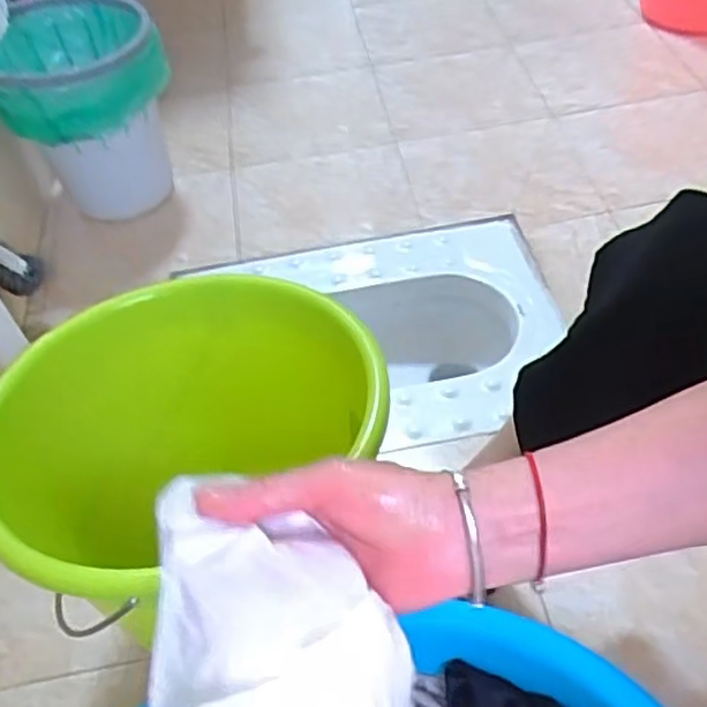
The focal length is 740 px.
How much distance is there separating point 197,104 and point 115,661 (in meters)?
1.07

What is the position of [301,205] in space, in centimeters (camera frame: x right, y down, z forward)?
(-8.5, -24.6, 128.1)

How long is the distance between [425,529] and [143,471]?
0.51 m

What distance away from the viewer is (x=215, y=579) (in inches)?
12.20

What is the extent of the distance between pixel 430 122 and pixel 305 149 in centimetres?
24.7

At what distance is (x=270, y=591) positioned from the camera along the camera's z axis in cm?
30.6

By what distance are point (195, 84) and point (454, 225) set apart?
0.62 m

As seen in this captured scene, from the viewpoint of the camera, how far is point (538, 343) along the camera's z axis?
1.01m

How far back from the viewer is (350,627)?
30.3cm

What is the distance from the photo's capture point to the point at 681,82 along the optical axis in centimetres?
144.4

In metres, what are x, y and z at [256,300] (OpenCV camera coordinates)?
(-0.085, -0.046, 0.677)

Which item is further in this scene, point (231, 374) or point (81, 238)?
point (81, 238)

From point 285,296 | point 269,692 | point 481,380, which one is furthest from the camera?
point 481,380

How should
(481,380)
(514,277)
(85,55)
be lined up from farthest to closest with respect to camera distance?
(85,55), (514,277), (481,380)

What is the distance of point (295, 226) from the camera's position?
1235 mm

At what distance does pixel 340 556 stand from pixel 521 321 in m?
0.82

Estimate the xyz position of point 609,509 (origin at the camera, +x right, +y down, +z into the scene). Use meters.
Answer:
(0.115, 0.070, 0.319)

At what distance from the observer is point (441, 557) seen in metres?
0.33

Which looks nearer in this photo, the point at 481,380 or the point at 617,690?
the point at 617,690

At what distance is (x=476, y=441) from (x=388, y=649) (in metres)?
0.62

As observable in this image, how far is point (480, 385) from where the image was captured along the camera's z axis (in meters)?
0.98

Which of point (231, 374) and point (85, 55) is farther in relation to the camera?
point (85, 55)

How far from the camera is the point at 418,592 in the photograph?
33.0 centimetres
